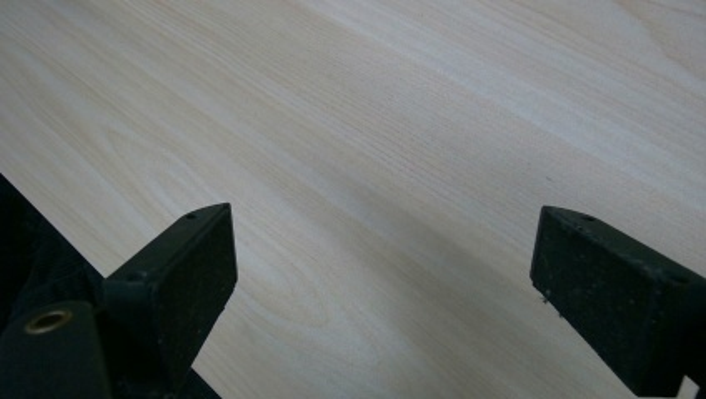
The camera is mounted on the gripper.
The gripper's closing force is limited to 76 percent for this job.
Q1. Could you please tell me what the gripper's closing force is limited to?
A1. 76 percent

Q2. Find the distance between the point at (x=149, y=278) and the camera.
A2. 62 millimetres

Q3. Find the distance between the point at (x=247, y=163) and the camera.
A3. 192 millimetres

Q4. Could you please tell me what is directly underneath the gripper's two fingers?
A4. A pale wood-grain surface

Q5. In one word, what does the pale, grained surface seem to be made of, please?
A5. Wood

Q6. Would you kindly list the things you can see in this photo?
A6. Two black gripper fingers, a light wood-grain surface and a dark area at the lower left.

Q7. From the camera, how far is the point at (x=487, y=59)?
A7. 172 millimetres

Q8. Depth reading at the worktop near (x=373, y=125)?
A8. 180 millimetres

